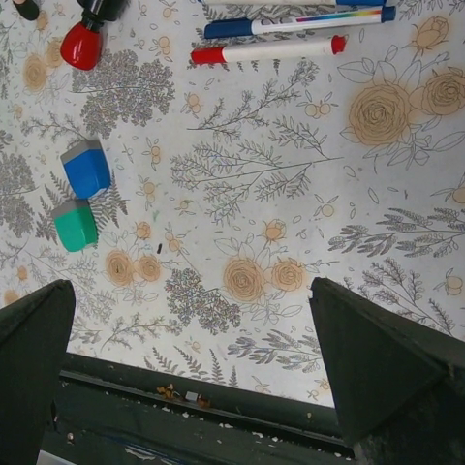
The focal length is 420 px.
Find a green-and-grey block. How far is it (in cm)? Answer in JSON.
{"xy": [77, 230], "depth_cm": 44.7}
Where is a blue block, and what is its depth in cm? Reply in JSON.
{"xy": [82, 159], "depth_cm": 42.1}
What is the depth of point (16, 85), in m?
0.49
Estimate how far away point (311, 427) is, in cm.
37.9
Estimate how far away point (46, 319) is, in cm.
12.4
